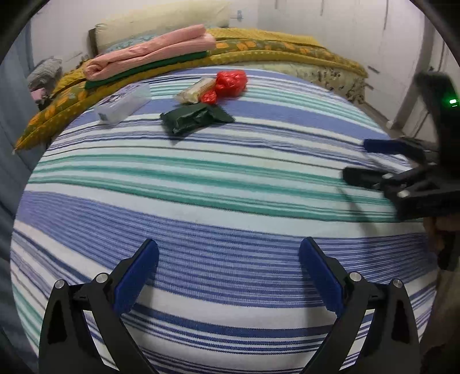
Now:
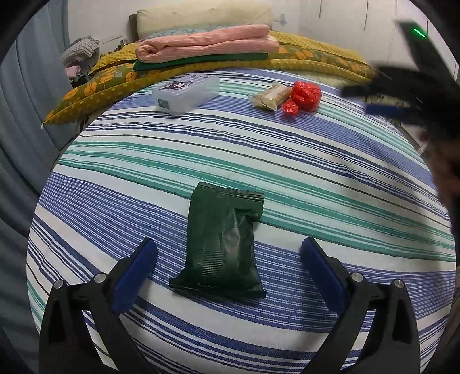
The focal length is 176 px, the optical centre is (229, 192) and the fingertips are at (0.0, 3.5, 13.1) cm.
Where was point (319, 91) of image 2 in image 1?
[243, 75]
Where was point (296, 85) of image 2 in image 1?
[219, 75]
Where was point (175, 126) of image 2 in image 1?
[110, 134]
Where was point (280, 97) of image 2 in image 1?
[203, 89]
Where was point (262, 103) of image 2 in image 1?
[184, 99]
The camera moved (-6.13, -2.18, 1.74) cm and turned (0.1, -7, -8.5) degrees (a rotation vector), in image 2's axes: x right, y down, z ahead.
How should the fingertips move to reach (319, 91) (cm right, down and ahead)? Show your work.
Same point in image 1: (243, 75)
Lens distortion: too large to triangulate
Depth by eye ≈ 22.3 cm
Right of the camera ≈ 14.5 cm
Down from the camera ≈ -16.4 cm
From the fingertips = (right, down, depth) - fingertips = (14.5, -16.4, 22.3) - (0.0, 3.5, 13.1) = (14.5, -19.9, 9.2) cm
Between the fingers? no
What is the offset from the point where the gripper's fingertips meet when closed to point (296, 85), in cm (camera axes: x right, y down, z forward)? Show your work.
Same point in image 1: (219, 75)
Lens distortion: too large to triangulate
Depth by eye ≈ 21.6 cm
Right of the camera ≈ 10.1 cm
Down from the camera ≈ -16.0 cm
From the fingertips = (right, down, depth) - fingertips = (10.1, -16.0, 21.6) - (0.0, 3.5, 13.1) = (10.1, -19.5, 8.5) cm
Between the fingers? no
